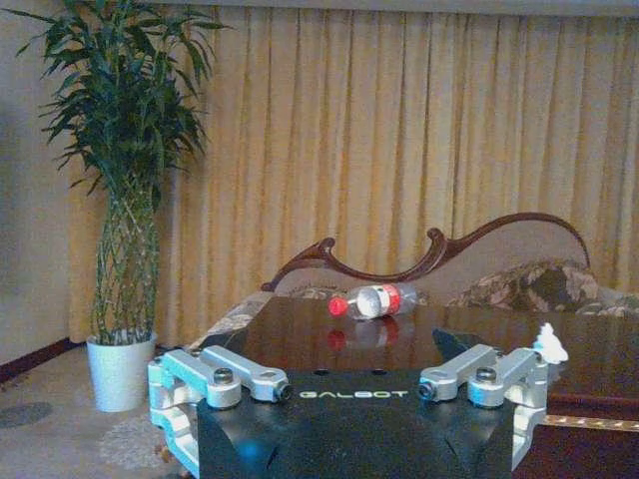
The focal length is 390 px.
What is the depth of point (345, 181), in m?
2.594
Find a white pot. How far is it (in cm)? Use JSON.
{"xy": [118, 366], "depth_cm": 190.8}
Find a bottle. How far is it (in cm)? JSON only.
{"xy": [371, 301], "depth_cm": 75.8}
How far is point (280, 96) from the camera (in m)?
2.575
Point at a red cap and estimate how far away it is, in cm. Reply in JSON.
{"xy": [337, 304], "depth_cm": 70.3}
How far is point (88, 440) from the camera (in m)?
1.695
